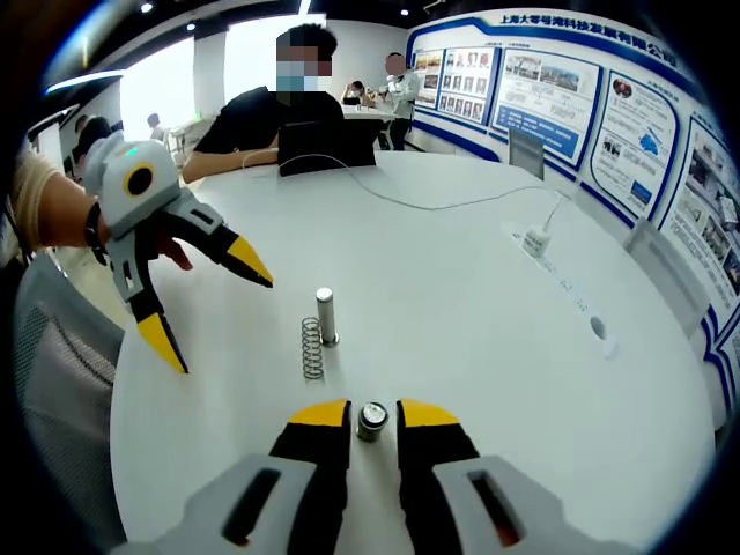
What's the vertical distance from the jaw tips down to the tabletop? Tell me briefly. The tips are 0.048 m up.
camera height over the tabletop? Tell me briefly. It's 0.179 m up.
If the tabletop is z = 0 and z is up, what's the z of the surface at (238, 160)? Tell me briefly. It's 0.022 m up.
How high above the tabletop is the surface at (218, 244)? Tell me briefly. Its height is 0.075 m.
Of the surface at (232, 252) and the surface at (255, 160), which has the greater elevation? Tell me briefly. It's the surface at (232, 252).
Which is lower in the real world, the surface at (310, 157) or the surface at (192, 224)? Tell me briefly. It's the surface at (310, 157).
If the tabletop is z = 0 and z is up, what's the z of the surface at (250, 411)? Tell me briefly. Its height is 0.000 m.
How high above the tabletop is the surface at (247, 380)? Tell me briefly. Its height is 0.000 m.
